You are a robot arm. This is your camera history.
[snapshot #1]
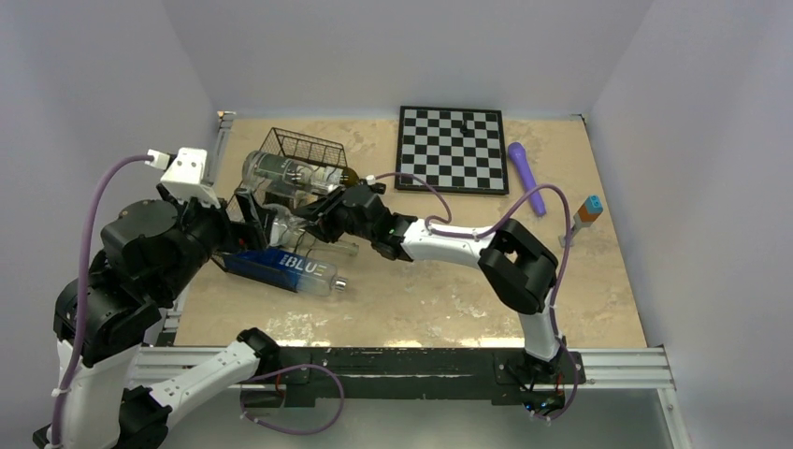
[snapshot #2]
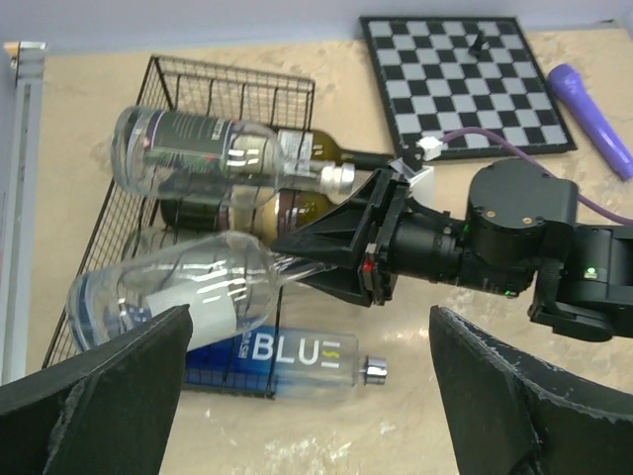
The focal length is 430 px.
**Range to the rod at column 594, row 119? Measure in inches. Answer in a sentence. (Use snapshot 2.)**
Its depth is about 27.6 inches.

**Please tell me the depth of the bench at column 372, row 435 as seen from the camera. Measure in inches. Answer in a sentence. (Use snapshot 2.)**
That's 19.7 inches.

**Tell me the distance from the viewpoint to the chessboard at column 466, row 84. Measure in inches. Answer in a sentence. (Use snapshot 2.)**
The chessboard at column 466, row 84 sits about 28.4 inches away.

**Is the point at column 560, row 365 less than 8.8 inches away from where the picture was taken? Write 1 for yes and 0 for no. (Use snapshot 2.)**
0

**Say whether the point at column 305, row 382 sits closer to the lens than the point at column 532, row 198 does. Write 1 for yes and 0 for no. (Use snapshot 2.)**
0

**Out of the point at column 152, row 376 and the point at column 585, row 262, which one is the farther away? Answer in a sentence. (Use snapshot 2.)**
The point at column 585, row 262 is farther.

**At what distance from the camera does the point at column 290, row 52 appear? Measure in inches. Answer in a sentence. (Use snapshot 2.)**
It's about 29.0 inches away.

